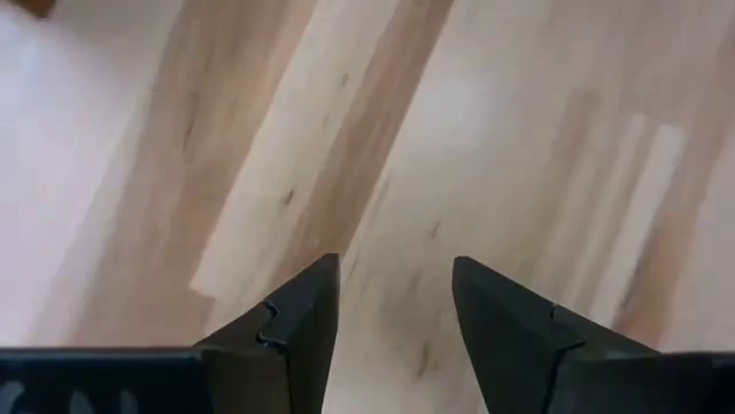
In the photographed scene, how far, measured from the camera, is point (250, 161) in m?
0.124

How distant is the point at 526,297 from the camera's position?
0.258ft

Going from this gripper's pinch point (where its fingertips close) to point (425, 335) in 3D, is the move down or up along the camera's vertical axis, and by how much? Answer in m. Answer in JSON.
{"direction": "down", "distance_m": 0.021}

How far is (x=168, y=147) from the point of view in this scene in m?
0.125

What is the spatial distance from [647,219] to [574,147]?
1.26 inches

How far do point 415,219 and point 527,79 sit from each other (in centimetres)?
5.9

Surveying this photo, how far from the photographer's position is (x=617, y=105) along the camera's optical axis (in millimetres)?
120

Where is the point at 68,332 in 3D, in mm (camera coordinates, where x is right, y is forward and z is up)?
(-101, 123, -41)

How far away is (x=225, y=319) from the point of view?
0.122 meters

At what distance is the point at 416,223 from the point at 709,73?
0.350 ft

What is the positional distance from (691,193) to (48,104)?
217mm

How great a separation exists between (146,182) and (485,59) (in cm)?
12.1

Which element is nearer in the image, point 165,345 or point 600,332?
point 600,332

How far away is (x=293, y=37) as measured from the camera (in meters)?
0.126

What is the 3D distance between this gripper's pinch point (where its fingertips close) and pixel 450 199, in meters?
0.030

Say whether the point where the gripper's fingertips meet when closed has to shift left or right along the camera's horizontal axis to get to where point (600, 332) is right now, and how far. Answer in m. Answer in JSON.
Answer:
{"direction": "right", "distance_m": 0.030}

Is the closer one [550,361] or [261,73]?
[550,361]

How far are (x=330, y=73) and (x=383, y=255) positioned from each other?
6.3 cm

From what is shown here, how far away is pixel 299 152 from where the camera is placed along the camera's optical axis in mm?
124

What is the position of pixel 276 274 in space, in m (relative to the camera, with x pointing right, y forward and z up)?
(-0.031, 0.122, -0.021)

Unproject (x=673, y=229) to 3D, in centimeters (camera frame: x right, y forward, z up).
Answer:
(9.7, 11.7, -0.6)

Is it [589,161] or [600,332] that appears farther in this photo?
[589,161]

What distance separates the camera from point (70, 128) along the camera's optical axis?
0.416 ft

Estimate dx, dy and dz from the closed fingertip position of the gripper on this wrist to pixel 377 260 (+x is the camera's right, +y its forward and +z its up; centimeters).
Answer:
(-0.8, 1.1, 0.3)

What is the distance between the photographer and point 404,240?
0.121m
